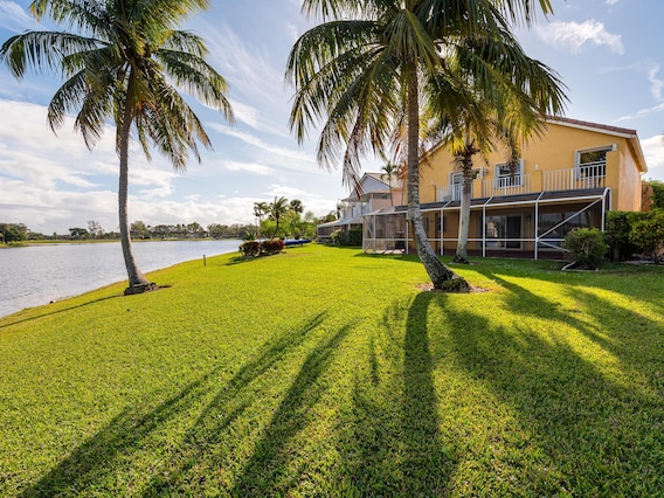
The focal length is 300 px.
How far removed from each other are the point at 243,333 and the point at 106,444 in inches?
105

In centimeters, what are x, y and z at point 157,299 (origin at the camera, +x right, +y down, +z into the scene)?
(-509, 149, 886)

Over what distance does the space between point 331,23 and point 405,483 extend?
8.46 metres

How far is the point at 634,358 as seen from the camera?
3650 mm

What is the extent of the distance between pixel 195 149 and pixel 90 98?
356cm

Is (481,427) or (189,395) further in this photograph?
(189,395)

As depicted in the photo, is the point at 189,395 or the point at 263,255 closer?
the point at 189,395

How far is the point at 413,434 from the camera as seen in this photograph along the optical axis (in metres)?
2.59

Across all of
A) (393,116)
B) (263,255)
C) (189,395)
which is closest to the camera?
(189,395)

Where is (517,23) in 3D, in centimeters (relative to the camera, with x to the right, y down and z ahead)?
(366, -444, 599)

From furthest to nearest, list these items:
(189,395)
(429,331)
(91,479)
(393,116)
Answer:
(393,116), (429,331), (189,395), (91,479)

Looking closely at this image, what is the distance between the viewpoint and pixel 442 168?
20.1 m

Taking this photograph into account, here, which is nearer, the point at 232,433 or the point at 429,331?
the point at 232,433

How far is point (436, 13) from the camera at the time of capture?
245 inches

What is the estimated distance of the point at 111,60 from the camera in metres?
9.52

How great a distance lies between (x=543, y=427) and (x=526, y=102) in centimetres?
671

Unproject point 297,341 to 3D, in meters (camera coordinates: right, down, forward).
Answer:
(-0.54, 1.46, 4.77)

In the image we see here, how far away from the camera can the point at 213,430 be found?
281cm

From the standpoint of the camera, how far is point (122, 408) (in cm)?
323

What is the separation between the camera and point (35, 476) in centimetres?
240

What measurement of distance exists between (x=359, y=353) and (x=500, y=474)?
223cm

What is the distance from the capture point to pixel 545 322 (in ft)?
16.5

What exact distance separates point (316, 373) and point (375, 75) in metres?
5.69
